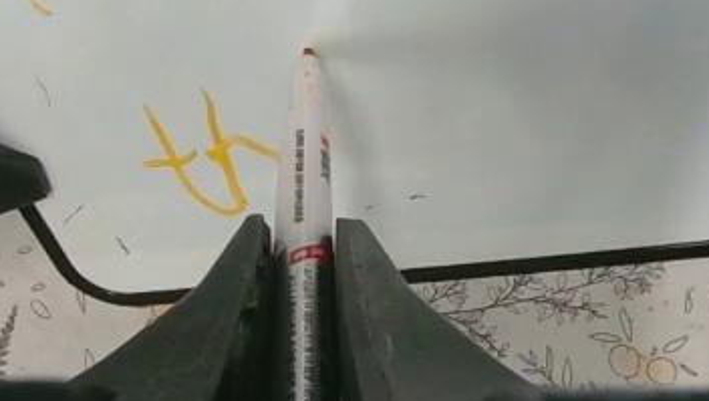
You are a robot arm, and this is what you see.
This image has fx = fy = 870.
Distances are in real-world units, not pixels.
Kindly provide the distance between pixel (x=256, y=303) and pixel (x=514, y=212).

About 142 mm.

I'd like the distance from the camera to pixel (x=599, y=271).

About 273 mm.

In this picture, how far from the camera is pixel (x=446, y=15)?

About 200 mm.

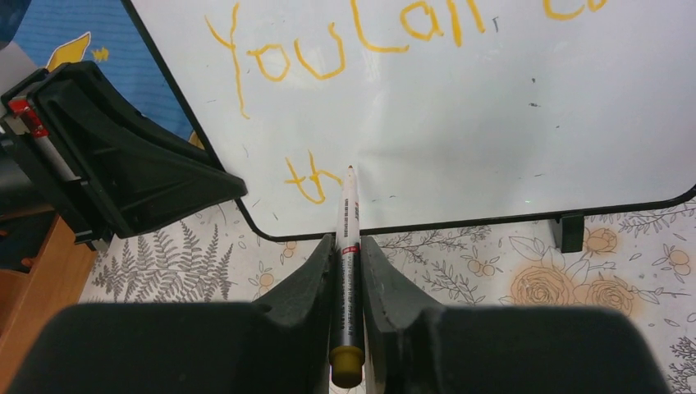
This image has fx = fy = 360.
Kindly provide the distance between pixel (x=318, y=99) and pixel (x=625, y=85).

About 160 mm.

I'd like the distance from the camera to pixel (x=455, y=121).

About 203 mm.

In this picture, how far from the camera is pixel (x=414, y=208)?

About 247 mm.

